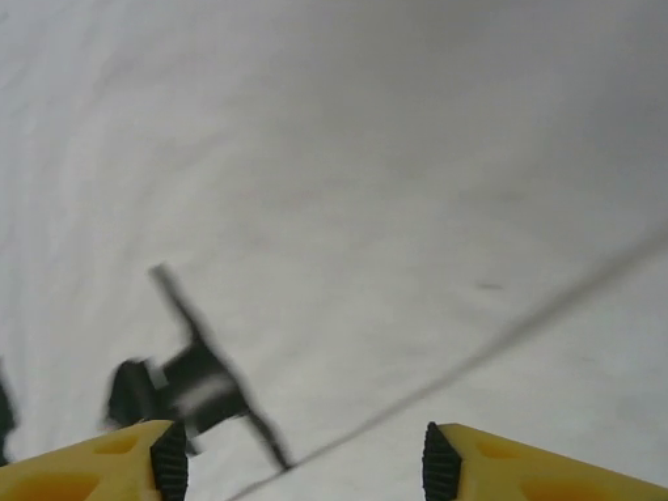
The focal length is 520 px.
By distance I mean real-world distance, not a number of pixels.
Question: Could you work out the distance between the point at x=524, y=151 and the point at x=164, y=288?
Answer: 0.165 m

Question: Which of the two, the point at x=284, y=230 or the point at x=125, y=376, is further from the camera?
Answer: the point at x=125, y=376

Question: Which is farther from the spot the photo was taken from, the point at x=151, y=308 or the cloth @ x=341, y=145?
Answer: the point at x=151, y=308

Question: I want to know how far the point at x=524, y=151 is from the camera.
Answer: 0.153 m

Question: What's the camera depth reading for the point at x=131, y=285?
Answer: 0.248 m

Question: Is the point at x=164, y=288 more remote from the camera than the point at x=605, y=179? (yes/no)
Answer: yes

Question: Next, the distance between the point at x=284, y=230 and the cloth @ x=341, y=145.
Answer: 0.040 m

Question: Measure the point at x=125, y=376 to the point at x=151, y=308, straight line.
Answer: 0.046 m

